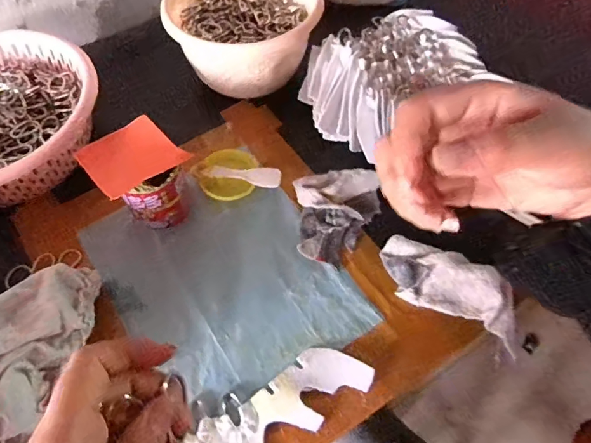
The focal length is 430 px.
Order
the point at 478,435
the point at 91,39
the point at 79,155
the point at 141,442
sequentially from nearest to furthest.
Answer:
the point at 141,442 < the point at 79,155 < the point at 91,39 < the point at 478,435

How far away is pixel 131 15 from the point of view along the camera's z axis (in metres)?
0.601

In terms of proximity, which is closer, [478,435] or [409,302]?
[409,302]

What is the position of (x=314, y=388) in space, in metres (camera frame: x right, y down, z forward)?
(0.015, 0.139, 0.361)

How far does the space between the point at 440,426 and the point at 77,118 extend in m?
1.004

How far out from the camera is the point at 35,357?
329 millimetres

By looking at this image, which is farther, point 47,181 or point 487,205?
point 47,181

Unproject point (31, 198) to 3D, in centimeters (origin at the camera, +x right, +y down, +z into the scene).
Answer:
(-27.8, -2.4, 44.1)

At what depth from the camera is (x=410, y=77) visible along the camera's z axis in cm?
51.2

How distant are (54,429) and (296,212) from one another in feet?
1.049

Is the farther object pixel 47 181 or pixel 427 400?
pixel 427 400

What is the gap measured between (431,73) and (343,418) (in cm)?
38.9

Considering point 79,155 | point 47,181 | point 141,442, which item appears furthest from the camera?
point 47,181

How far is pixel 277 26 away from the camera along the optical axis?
511 mm

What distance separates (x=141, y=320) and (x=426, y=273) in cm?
26.4

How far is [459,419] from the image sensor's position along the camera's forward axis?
1026 millimetres

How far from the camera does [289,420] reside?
0.349 metres

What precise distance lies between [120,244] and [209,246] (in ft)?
0.301

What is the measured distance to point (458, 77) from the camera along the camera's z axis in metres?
0.522

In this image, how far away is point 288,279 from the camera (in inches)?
16.40

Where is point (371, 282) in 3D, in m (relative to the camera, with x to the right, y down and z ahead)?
(0.071, 0.058, 0.419)

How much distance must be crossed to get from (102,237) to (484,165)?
375 mm

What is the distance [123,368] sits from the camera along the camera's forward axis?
0.656 ft
